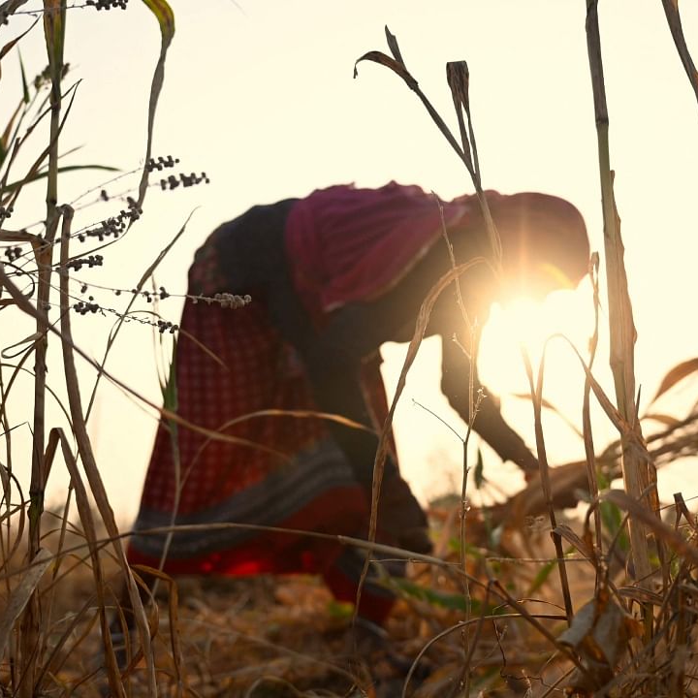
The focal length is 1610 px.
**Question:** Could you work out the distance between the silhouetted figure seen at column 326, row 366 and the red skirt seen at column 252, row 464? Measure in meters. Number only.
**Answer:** 0.35

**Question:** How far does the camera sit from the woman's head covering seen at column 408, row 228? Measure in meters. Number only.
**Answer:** 3.48

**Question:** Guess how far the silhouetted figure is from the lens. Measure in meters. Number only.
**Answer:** 3.55

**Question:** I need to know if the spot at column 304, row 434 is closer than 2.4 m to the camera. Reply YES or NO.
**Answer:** NO

